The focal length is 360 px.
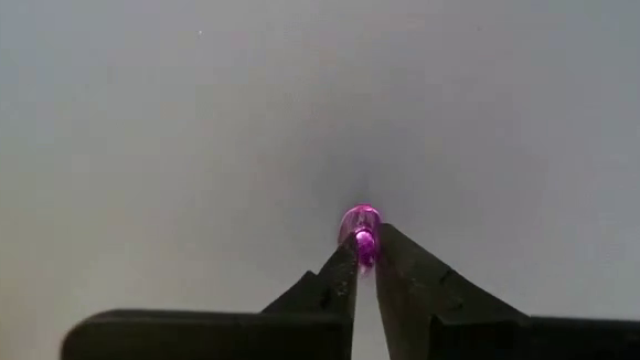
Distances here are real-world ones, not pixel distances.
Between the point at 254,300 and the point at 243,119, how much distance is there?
0.060m

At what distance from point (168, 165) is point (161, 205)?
14 millimetres

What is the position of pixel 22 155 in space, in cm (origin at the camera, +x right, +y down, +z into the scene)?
(-9.7, -0.8, 11.6)

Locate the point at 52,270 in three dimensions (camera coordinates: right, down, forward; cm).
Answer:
(-9.1, 3.1, 12.1)

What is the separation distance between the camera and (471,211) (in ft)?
0.371

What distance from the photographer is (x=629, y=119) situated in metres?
0.108

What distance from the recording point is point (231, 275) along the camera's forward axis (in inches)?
4.67

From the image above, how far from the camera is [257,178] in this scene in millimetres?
114

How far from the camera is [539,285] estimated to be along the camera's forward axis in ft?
0.378

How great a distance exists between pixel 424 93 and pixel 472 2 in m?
0.030

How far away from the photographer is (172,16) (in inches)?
4.30

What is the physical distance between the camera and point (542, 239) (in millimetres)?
113

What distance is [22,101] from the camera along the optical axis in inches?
4.49

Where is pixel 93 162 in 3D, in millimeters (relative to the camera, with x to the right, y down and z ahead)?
(-74, -6, 116)

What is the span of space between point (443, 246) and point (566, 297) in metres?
0.044

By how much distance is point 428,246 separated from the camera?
0.377 feet

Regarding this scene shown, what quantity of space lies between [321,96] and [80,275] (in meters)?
0.101

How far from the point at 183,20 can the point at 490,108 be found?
9.8 centimetres
